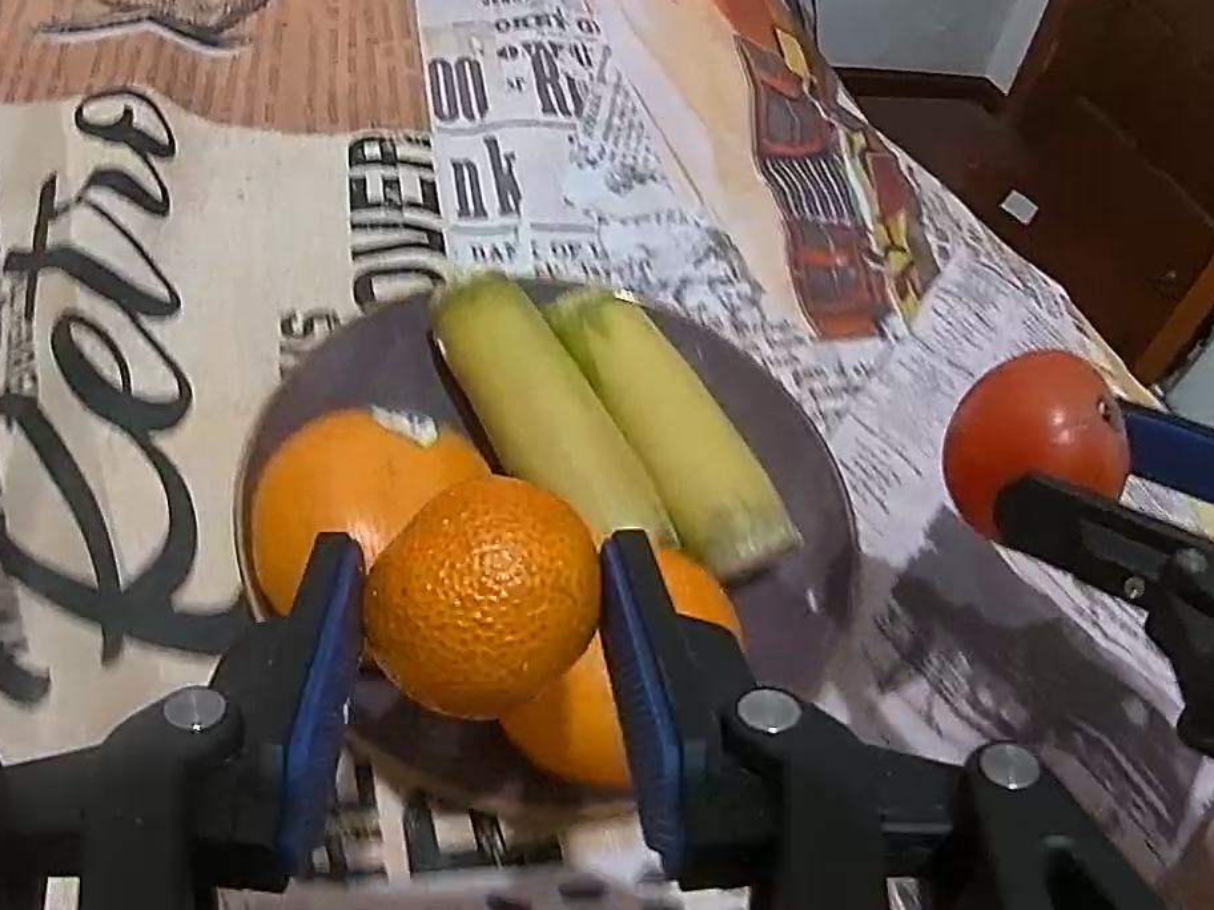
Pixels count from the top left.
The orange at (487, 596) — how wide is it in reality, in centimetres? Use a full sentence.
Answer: Side to side, the width of the orange at (487, 596) is about 3.4 cm.
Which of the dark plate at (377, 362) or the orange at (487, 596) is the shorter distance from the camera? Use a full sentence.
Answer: Between the dark plate at (377, 362) and the orange at (487, 596), the one more in the foreground is the orange.
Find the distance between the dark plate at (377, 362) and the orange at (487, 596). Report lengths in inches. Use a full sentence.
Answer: A string stretched from the dark plate at (377, 362) to the orange at (487, 596) would measure 7.1 in.
